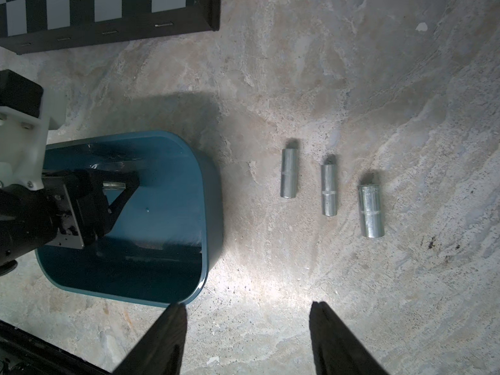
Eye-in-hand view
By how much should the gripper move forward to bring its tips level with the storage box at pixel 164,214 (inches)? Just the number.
6.9
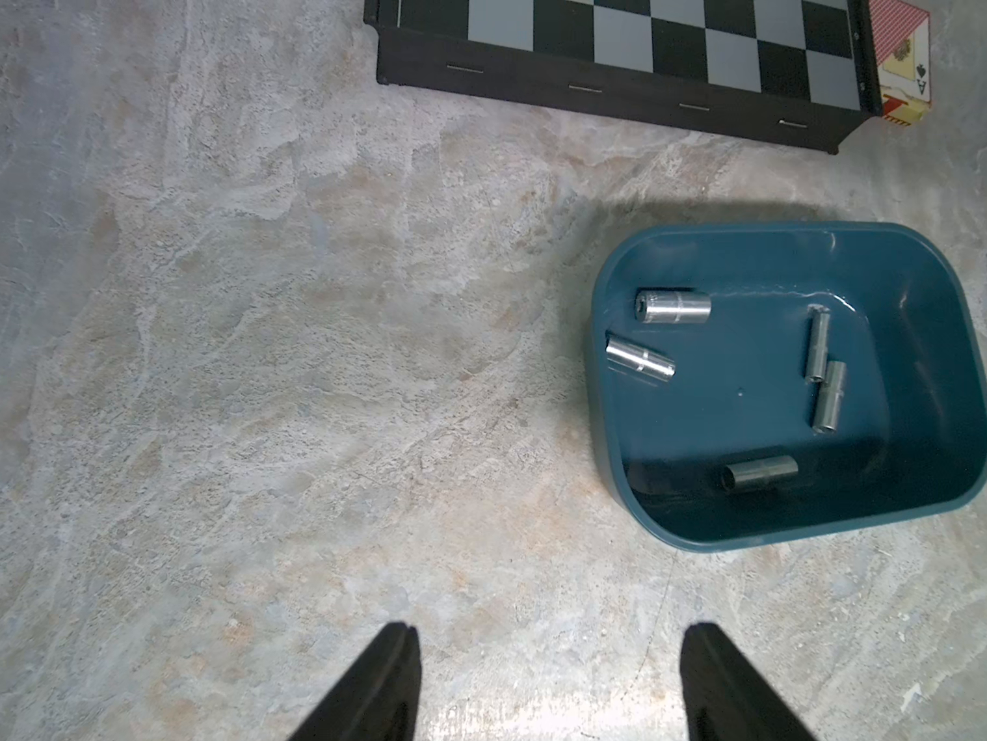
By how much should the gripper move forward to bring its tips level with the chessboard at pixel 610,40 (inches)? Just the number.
11.4
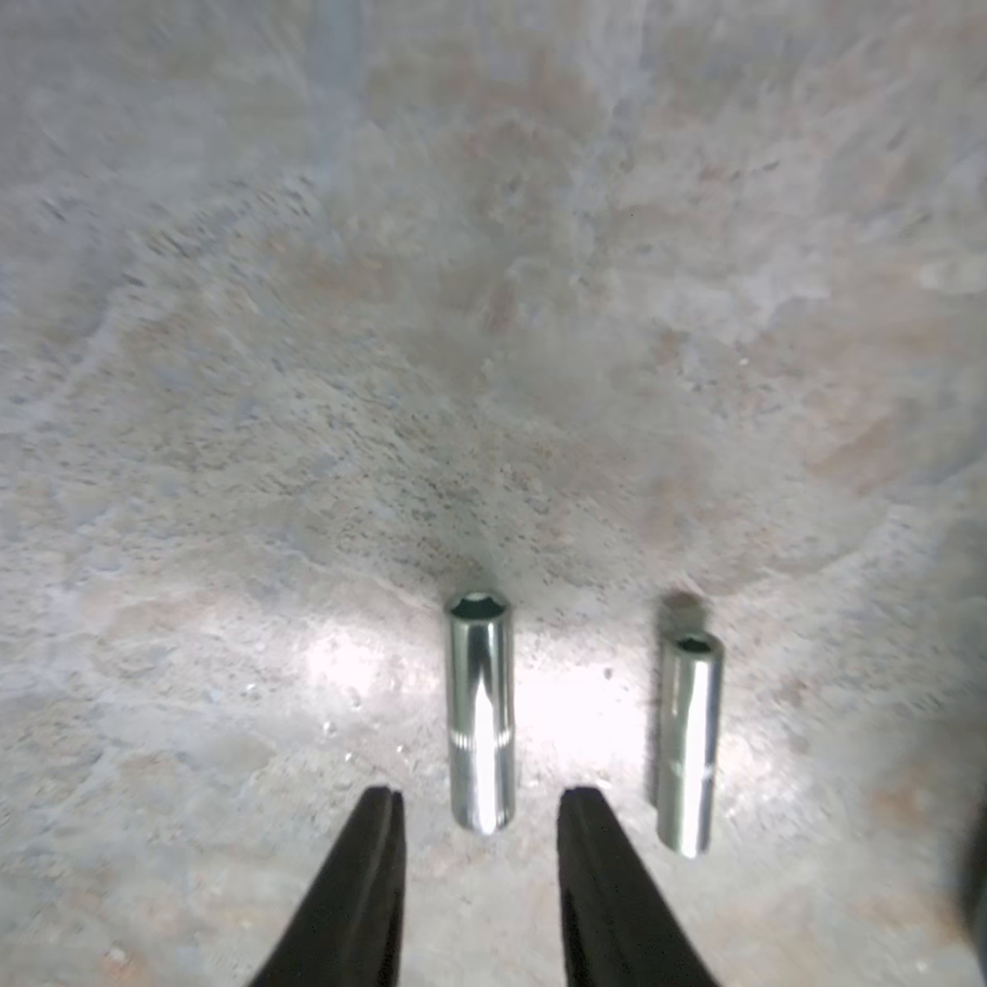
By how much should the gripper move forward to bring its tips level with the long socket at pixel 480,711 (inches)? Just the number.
1.1
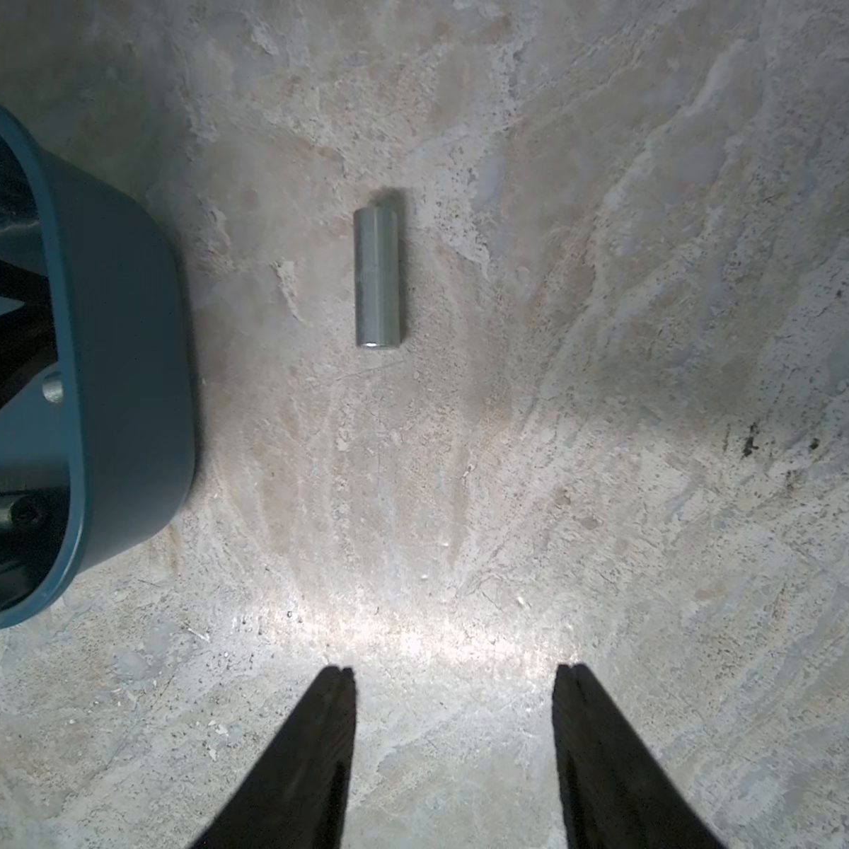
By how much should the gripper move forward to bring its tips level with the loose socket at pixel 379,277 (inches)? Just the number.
4.4
